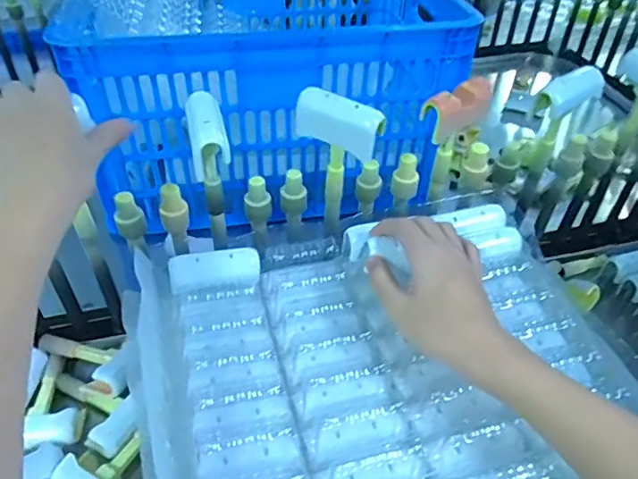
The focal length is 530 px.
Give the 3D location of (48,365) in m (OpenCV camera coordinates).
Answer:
(-0.272, 0.127, 0.532)

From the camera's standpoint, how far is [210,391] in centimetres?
40.2

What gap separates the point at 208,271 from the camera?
0.45 metres

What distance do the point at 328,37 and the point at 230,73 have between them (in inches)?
4.62

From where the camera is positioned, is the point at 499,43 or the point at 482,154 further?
the point at 499,43

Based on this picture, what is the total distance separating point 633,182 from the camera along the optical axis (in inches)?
25.84

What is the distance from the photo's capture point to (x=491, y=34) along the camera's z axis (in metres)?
1.15

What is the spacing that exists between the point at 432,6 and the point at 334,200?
0.36m

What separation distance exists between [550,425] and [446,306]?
0.327ft

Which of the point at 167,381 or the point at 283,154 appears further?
the point at 283,154

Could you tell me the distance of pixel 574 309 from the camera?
45.2 centimetres

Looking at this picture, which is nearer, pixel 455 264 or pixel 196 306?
pixel 455 264

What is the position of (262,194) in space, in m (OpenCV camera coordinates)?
(-0.053, -0.042, 0.496)

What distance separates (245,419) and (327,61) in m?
0.41

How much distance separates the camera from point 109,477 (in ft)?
1.46

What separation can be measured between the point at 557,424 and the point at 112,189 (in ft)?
1.84

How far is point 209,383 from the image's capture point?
409mm

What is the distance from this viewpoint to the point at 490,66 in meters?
1.20

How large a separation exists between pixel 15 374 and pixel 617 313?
641mm

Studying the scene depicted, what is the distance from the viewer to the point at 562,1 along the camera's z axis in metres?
1.08

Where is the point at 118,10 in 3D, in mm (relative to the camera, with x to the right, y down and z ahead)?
(-235, -268, 618)

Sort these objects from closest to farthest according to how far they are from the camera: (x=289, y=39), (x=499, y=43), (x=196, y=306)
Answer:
(x=196, y=306) → (x=289, y=39) → (x=499, y=43)

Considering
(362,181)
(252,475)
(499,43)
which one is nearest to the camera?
(252,475)
